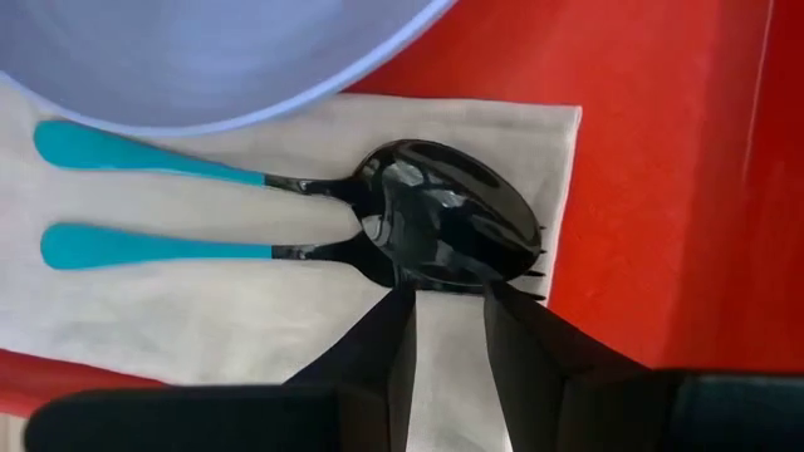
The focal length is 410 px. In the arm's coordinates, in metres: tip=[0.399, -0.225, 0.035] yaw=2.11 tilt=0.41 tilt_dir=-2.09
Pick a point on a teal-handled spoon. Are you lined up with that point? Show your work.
Teal-handled spoon: at (452, 207)
Spot straight below the gripper: (453, 288)
Offset right in the picture ≈ 0.000 m
Offset up in the picture ≈ 0.024 m
Picture right, in the arm's axes = (cos(yaw), sin(yaw)) = (cos(2.11), sin(2.11)) = (-0.513, 0.858)
Picture up, in the arm's axes = (-sin(yaw), cos(yaw)) = (-0.858, -0.513)
Move = offset right · picture right + offset up · picture up = 0.000 · (-0.513, 0.858) + 0.024 · (-0.858, -0.513) = (-0.021, -0.012) m
Target = tip + move = (0.399, -0.225) + (-0.021, -0.012) = (0.378, -0.237) m
Distance to move = √((-0.021)² + (-0.012)²) = 0.024 m
Lined up (within 0.02 m)? 0.024 ≥ 0.02, so no
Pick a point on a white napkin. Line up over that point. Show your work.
White napkin: at (251, 320)
Spot straight below the gripper: (453, 288)
Offset right in the picture ≈ -0.075 m
Offset up in the picture ≈ -0.017 m
Picture right, in the arm's axes = (cos(yaw), sin(yaw)) = (cos(2.11), sin(2.11)) = (-0.513, 0.858)
Picture up, in the arm's axes = (-sin(yaw), cos(yaw)) = (-0.858, -0.513)
Move = offset right · picture right + offset up · picture up = -0.075 · (-0.513, 0.858) + (-0.017) · (-0.858, -0.513) = (0.053, -0.056) m
Target = tip + move = (0.399, -0.225) + (0.053, -0.056) = (0.452, -0.281) m
Distance to move = √(0.053² + (-0.056)²) = 0.077 m
Lined up already (within 0.02 m)? 0.077 ≥ 0.02, so no
